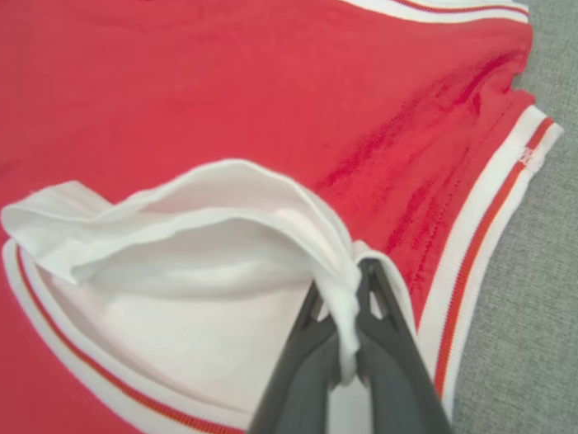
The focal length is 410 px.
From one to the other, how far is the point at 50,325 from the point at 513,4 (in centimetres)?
22.6

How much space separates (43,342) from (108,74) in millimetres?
113

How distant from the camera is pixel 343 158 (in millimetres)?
151

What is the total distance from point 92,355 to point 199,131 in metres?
0.089

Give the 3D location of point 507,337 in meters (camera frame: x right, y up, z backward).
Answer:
(0.072, -0.040, -0.127)

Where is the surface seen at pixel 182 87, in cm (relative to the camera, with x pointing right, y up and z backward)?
(-4.4, 5.4, -17.8)

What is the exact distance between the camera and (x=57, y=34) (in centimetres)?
20.0

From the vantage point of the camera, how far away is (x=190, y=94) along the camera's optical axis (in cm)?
17.7

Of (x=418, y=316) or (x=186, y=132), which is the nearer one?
(x=418, y=316)

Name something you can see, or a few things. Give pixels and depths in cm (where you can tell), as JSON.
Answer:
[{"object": "garment", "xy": [136, 63], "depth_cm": 18.7}, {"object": "white collar fabric", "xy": [346, 302]}]

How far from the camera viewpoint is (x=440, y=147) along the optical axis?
0.147m

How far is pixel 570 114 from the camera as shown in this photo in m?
0.156

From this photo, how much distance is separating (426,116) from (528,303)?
78mm

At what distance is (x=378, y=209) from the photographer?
144 millimetres

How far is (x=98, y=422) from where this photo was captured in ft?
0.430

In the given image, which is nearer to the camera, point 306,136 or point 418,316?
point 418,316

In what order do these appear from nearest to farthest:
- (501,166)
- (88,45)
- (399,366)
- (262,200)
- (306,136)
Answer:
1. (399,366)
2. (262,200)
3. (501,166)
4. (306,136)
5. (88,45)

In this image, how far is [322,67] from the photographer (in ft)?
0.570
